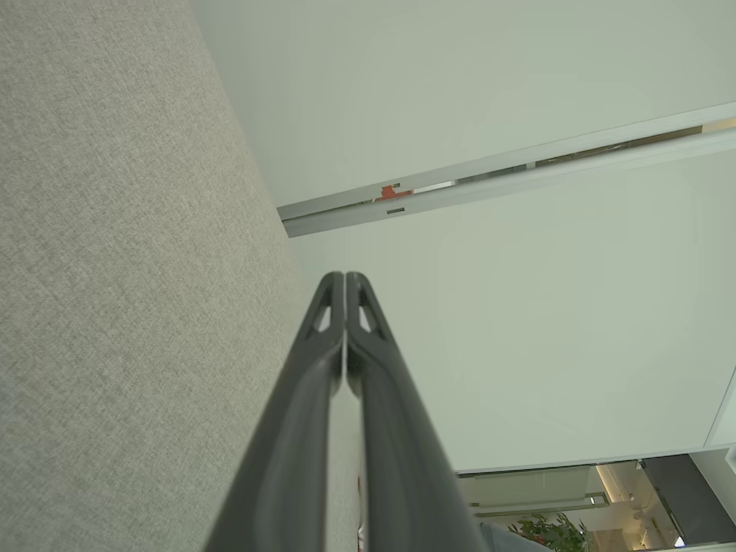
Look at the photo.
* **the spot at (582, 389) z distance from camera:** 1.045 meters
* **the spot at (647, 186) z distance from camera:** 0.728 meters
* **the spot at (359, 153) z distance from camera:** 0.694 meters
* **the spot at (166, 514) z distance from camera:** 0.190 meters
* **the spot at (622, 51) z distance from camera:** 0.598 meters
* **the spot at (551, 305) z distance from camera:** 0.890 meters
